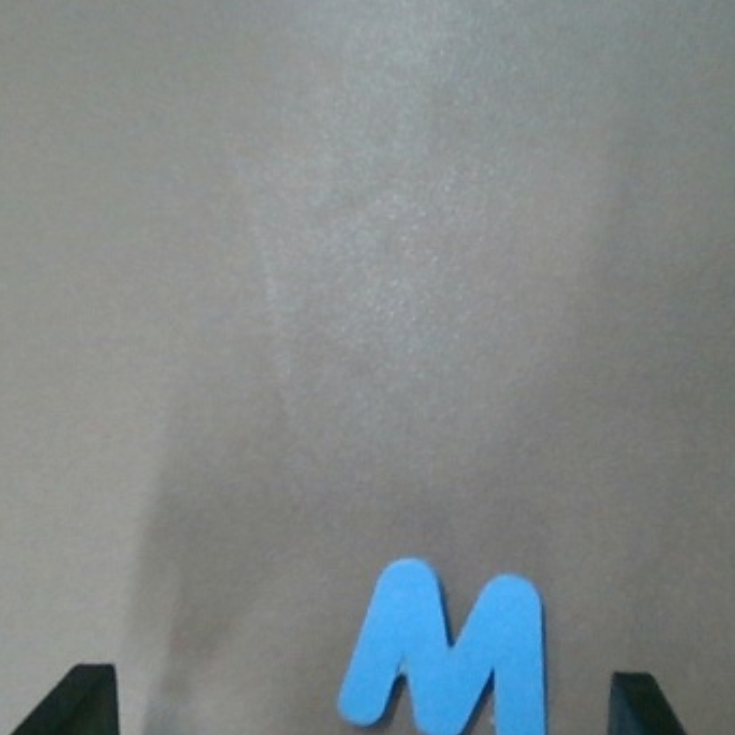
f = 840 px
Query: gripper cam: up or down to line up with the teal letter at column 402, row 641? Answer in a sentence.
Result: Camera frame says up.
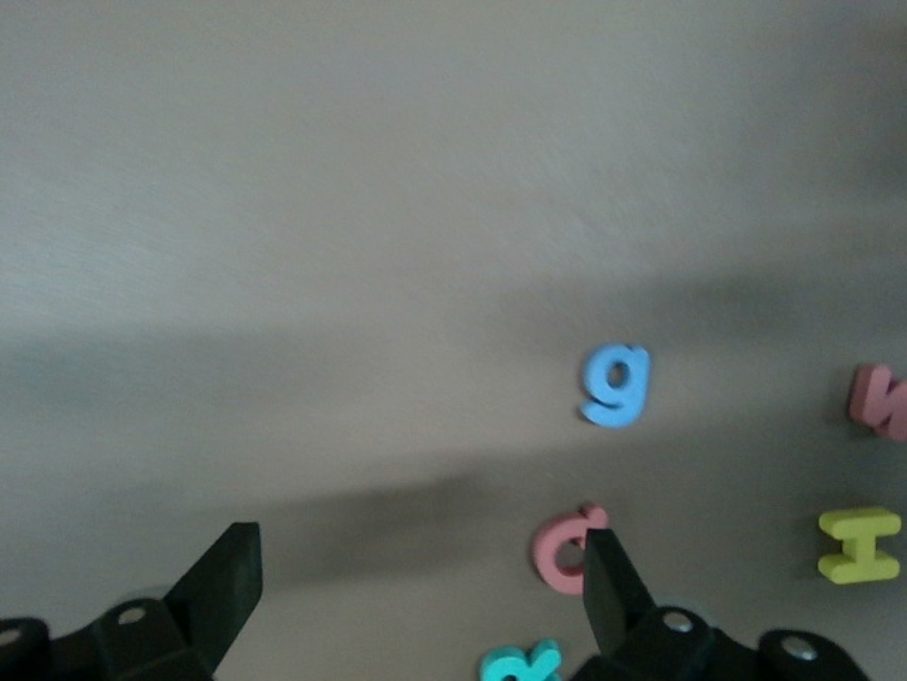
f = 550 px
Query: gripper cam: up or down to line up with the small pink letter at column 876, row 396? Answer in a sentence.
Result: Camera frame says up.
